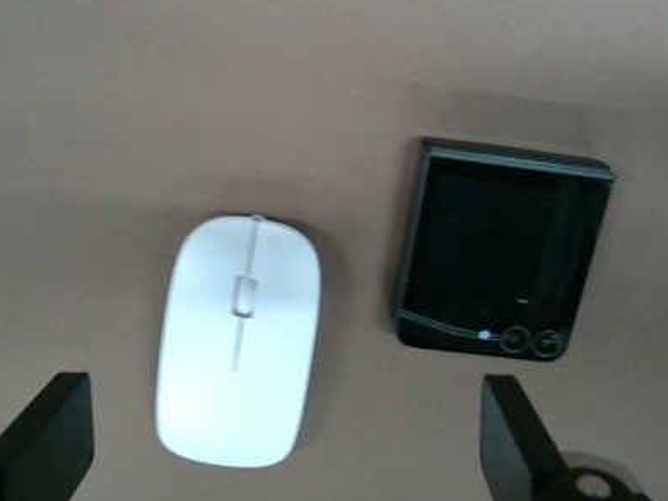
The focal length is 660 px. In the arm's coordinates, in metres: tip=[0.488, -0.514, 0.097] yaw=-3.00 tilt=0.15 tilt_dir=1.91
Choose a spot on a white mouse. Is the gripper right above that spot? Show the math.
White mouse: pixel (240, 339)
Going straight down, the gripper lands at: (293, 277)
Error right in the picture ≈ -0.020 m
Error up in the picture ≈ -0.022 m
Picture right, in the arm's axes = (cos(yaw), sin(yaw)) = (cos(-3.00), sin(-3.00)) = (-0.990, -0.141)
Picture up, in the arm's axes = (-sin(yaw), cos(yaw)) = (0.141, -0.990)
Move = error right × picture right + error up × picture up = -0.020 × (-0.990, -0.141) + (-0.022) × (0.141, -0.990) = (0.017, 0.025) m
New position = tip + move = (0.488, -0.514) + (0.017, 0.025) = (0.505, -0.489) m
Length of the move = √(0.017² + 0.025²) = 0.030 m
Lined up (within 0.02 m)? 0.030 ≥ 0.02, so no
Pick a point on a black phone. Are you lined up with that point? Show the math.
Black phone: pixel (501, 248)
Going straight down, the gripper lands at: (293, 277)
Error right in the picture ≈ 0.078 m
Error up in the picture ≈ 0.008 m
Picture right, in the arm's axes = (cos(yaw), sin(yaw)) = (cos(-3.00), sin(-3.00)) = (-0.990, -0.141)
Picture up, in the arm's axes = (-sin(yaw), cos(yaw)) = (0.141, -0.990)
Move = error right × picture right + error up × picture up = 0.078 × (-0.990, -0.141) + 0.008 × (0.141, -0.990) = (-0.076, -0.019) m
New position = tip + move = (0.488, -0.514) + (-0.076, -0.019) = (0.412, -0.533) m
Length of the move = √((-0.076)² + (-0.019)²) = 0.078 m
Lined up (within 0.02 m)? 0.078 ≥ 0.02, so no
